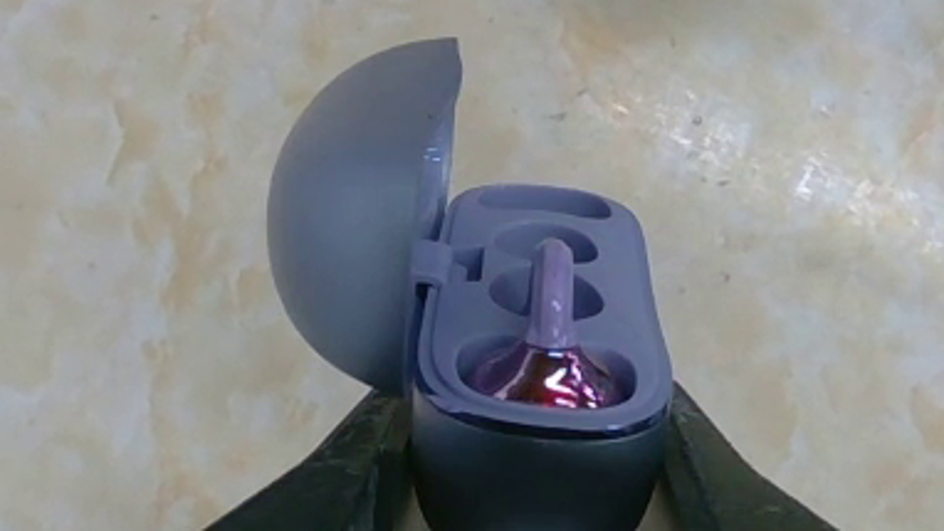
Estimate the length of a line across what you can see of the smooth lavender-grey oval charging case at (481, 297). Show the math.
Physical span ≈ 6.2 cm
Endpoints: (334, 79), (637, 527)
Span in pixels = sqrt((637 - 334)^2 + (527 - 79)^2) = 541 px
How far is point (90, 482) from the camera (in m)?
0.33
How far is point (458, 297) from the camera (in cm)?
11.6
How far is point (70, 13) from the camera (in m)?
0.36
